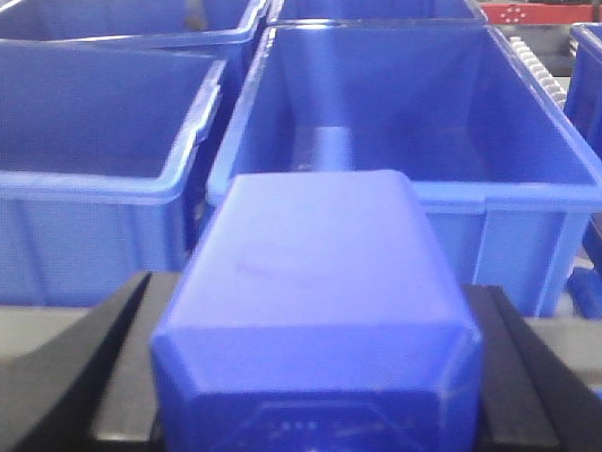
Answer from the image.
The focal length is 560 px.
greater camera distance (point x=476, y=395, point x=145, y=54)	point x=145, y=54
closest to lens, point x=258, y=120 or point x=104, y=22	point x=258, y=120
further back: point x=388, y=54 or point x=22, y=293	point x=388, y=54
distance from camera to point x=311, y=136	91 cm
